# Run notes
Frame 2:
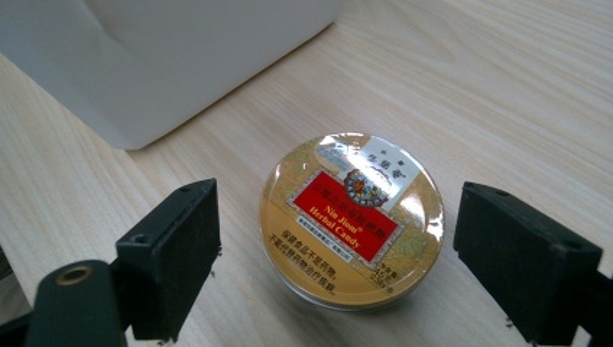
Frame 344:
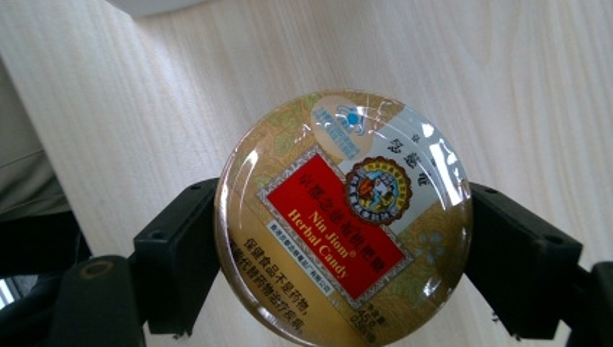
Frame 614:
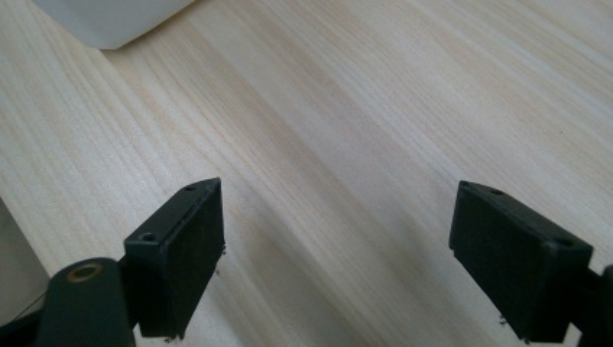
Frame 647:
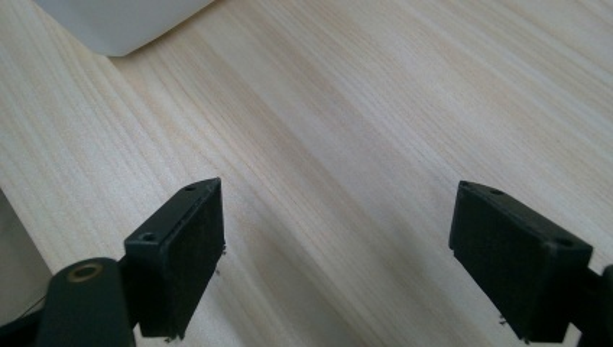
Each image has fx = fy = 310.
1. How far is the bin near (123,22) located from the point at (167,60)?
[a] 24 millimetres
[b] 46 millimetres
a
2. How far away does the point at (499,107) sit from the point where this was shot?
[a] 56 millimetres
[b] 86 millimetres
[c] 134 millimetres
c
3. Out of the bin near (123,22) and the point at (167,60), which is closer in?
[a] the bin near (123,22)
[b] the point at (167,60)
a
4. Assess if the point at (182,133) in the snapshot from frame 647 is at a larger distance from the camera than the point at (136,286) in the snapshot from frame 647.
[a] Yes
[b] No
a
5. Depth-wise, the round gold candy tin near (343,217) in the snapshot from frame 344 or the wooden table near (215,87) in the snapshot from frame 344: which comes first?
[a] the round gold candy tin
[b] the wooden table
a
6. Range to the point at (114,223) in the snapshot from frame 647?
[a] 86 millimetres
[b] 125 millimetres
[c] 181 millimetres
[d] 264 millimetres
b
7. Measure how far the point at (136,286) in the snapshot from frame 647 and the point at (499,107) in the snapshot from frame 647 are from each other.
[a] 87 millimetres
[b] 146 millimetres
b
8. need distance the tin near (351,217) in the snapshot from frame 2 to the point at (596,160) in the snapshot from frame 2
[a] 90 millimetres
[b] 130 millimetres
b
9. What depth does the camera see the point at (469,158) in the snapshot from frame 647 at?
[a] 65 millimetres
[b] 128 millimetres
b
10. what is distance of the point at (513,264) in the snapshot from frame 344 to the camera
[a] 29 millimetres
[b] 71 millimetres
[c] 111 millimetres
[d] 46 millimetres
b
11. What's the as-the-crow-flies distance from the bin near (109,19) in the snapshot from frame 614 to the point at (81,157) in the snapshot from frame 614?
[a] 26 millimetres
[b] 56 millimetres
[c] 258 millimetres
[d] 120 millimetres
b
